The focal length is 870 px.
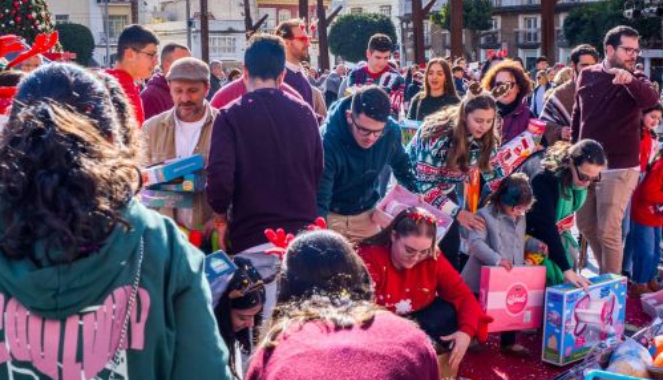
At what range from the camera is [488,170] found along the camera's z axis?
5.24 metres

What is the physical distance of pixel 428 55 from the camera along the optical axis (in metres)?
54.3

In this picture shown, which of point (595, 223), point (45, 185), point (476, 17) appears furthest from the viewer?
point (476, 17)

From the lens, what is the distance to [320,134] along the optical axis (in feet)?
14.0

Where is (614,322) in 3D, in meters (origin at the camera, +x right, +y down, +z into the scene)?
(1.63, 0.76, 4.99)

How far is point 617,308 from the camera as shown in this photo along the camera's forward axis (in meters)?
5.00

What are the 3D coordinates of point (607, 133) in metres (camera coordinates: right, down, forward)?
(1.96, -0.40, 6.14)

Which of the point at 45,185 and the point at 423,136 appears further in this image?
the point at 423,136

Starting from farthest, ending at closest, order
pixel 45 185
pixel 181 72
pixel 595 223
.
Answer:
pixel 595 223, pixel 181 72, pixel 45 185

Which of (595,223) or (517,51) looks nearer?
(595,223)

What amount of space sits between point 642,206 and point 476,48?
134ft

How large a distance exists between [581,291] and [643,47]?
35.5 metres

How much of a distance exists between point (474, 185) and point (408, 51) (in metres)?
49.7

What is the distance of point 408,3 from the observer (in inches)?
2129

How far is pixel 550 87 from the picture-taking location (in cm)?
922

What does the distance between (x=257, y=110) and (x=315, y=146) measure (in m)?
0.33

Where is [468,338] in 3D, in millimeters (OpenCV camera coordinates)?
(653, 707, 4135)

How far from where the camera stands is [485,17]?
44.3 meters

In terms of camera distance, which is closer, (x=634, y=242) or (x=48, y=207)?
(x=48, y=207)

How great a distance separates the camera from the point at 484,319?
438 cm

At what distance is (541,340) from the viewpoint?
17.1 feet

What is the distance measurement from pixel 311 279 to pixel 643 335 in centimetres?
288

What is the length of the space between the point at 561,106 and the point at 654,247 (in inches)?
57.7
